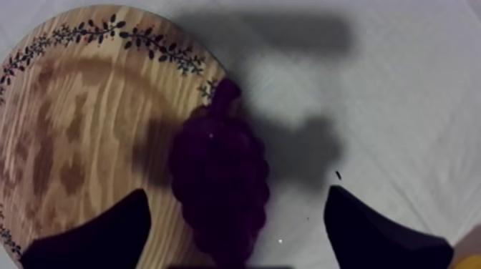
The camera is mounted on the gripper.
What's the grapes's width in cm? 6.0
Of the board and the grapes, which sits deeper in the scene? board
